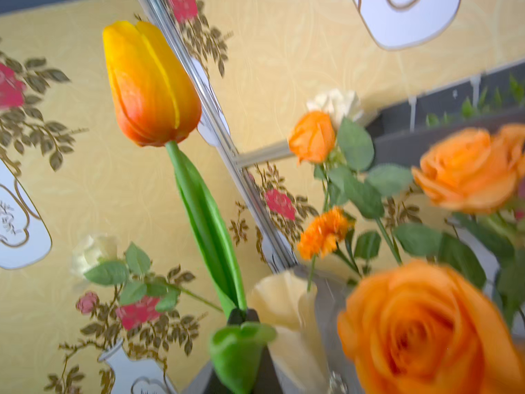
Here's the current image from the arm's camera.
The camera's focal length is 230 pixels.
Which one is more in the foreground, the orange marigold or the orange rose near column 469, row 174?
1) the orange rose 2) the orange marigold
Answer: 1) the orange rose
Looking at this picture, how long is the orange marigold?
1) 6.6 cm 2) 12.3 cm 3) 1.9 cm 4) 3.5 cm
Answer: 1) 6.6 cm
